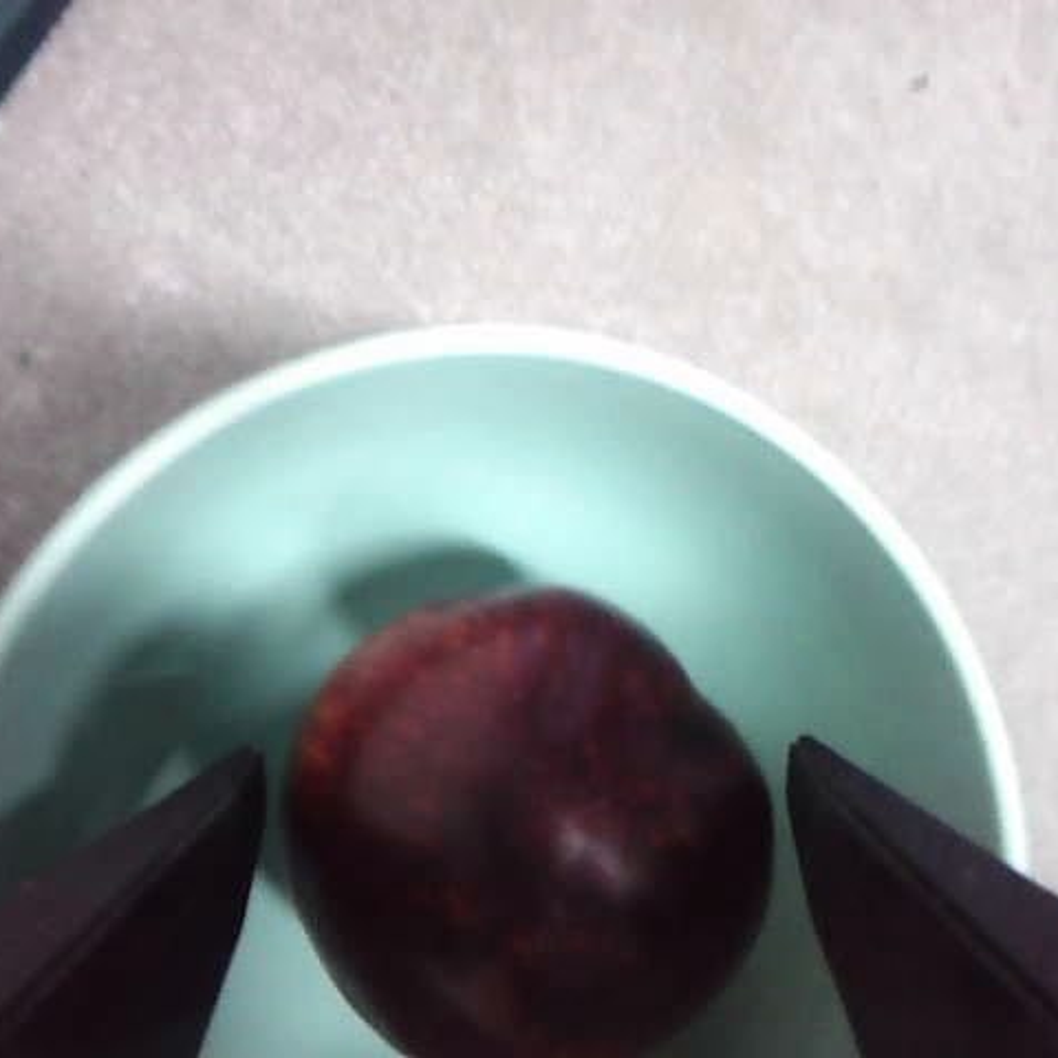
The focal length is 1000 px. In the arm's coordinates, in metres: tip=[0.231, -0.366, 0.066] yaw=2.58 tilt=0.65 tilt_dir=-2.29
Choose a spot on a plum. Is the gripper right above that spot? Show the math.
Plum: at (532, 823)
Spot straight below the gripper: (538, 771)
Offset right in the image ≈ -0.002 m
Offset up in the image ≈ -0.006 m
Image right, in the arm's axes = (cos(yaw), sin(yaw)) = (cos(2.58), sin(2.58)) = (-0.846, 0.533)
Image up, in the arm's axes = (-sin(yaw), cos(yaw)) = (-0.533, -0.846)
Move = offset right × image right + offset up × image up = -0.002 × (-0.846, 0.533) + (-0.006) × (-0.533, -0.846) = (0.005, 0.004) m
New position = tip + move = (0.231, -0.366) + (0.005, 0.004) = (0.236, -0.362) m
Distance to move = √(0.005² + 0.004²) = 0.006 m
Lined up (within 0.02 m)? 0.006 < 0.02, so yes
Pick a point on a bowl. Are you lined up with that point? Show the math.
Bowl: at (468, 472)
Spot straight below the gripper: (538, 771)
Offset right in the image ≈ -0.008 m
Offset up in the image ≈ 0.045 m
Image right, in the arm's axes = (cos(yaw), sin(yaw)) = (cos(2.58), sin(2.58)) = (-0.846, 0.533)
Image up, in the arm's axes = (-sin(yaw), cos(yaw)) = (-0.533, -0.846)
Move = offset right × image right + offset up × image up = -0.008 × (-0.846, 0.533) + 0.045 × (-0.533, -0.846) = (-0.017, -0.042) m
New position = tip + move = (0.231, -0.366) + (-0.017, -0.042) = (0.214, -0.408) m
Distance to move = √((-0.017)² + (-0.042)²) = 0.045 m
Lined up (within 0.02 m)? 0.045 ≥ 0.02, so no
